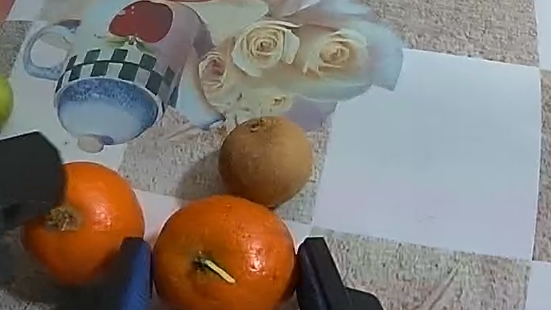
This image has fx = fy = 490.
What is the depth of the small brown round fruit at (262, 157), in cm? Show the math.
True size ≈ 2.5 cm
Edges: (223, 142), (310, 176)
Size in the image = √((310 - 223)² + (176 - 142)²) = 93 px
Distance = focal length × true size / size in the image = 490 × 2.5 / 93 = 13.2 cm
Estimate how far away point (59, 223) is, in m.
0.125
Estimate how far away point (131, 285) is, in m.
0.100
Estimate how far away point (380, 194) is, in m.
0.135
